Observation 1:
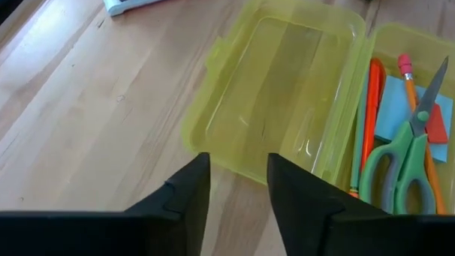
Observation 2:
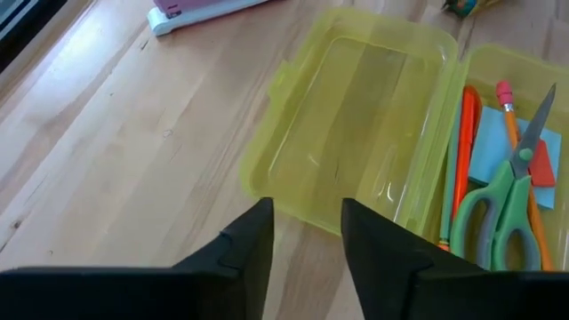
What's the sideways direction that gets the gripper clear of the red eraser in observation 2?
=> left
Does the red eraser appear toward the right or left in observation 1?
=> right
